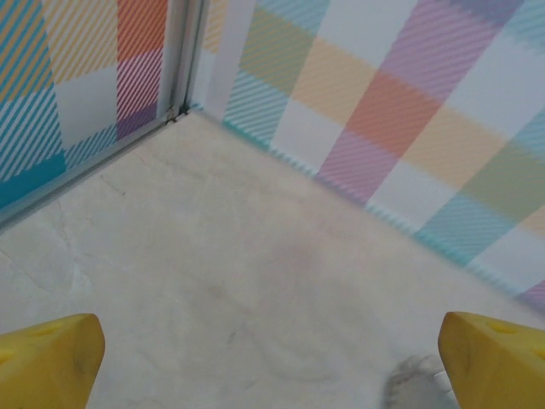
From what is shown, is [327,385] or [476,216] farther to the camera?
[476,216]

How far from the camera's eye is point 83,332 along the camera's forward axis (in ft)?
0.281

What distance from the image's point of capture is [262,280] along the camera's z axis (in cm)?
35.2

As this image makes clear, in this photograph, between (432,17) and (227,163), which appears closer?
(432,17)

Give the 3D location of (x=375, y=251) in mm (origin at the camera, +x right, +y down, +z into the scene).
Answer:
(140, 60, 434)

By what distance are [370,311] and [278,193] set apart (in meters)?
0.184

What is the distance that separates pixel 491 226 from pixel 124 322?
1.533 ft

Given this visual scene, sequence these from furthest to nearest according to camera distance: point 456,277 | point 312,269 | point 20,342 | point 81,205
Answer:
point 456,277 → point 312,269 → point 81,205 → point 20,342

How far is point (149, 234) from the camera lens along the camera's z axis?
0.343 meters

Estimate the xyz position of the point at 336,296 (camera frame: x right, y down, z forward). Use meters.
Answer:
(0.076, 0.100, 0.367)

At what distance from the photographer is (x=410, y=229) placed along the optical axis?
0.510 meters

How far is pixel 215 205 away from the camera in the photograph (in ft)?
1.306

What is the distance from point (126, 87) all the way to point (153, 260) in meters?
0.249

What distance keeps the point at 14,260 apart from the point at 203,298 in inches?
6.49

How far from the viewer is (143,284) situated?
1.008 ft

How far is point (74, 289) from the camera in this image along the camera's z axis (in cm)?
28.4

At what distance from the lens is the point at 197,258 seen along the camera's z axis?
344 mm
